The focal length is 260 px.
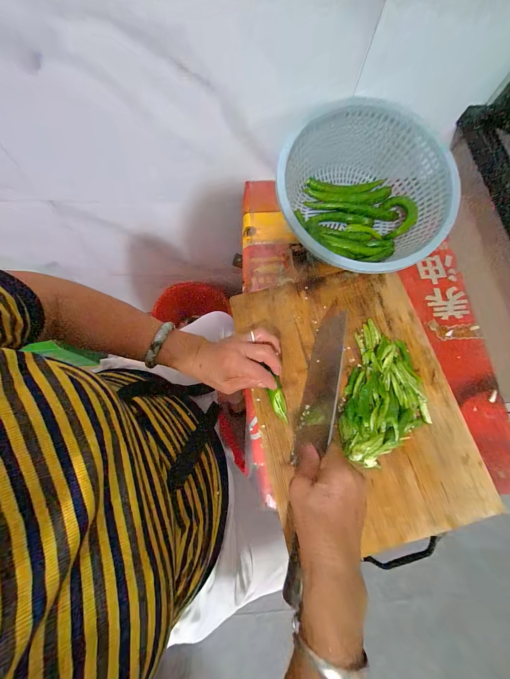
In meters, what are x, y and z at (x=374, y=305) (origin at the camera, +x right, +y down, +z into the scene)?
(0.201, -0.058, 0.428)

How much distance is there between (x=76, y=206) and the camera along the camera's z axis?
0.605 metres

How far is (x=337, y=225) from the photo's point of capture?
1.587 feet

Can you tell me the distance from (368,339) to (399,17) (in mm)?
421

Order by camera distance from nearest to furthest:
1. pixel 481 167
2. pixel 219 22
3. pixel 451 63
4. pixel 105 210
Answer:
pixel 219 22 < pixel 451 63 < pixel 481 167 < pixel 105 210

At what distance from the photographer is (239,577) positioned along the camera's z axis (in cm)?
38.3

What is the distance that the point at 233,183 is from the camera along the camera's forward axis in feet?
1.933

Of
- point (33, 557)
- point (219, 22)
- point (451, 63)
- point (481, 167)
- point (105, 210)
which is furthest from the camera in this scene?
point (105, 210)

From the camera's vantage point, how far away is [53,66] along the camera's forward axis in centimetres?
37.7

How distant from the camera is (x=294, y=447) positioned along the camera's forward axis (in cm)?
35.6

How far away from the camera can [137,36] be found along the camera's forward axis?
0.343 metres

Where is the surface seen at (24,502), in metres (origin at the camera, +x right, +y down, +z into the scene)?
(-0.149, 0.106, 0.165)

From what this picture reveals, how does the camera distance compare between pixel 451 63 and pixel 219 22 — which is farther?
pixel 451 63

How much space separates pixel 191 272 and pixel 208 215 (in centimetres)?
24.0

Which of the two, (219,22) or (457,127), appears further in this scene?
(457,127)

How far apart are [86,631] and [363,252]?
20.68 inches

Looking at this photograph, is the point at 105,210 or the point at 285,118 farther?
the point at 105,210

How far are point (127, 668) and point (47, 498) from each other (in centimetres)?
11.7

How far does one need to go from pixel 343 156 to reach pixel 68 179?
568 mm

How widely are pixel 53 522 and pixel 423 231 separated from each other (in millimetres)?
563

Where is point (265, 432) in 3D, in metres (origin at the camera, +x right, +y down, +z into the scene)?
(0.016, 0.135, 0.370)

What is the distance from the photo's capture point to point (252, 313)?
42.5cm

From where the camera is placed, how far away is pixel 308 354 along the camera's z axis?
399 millimetres
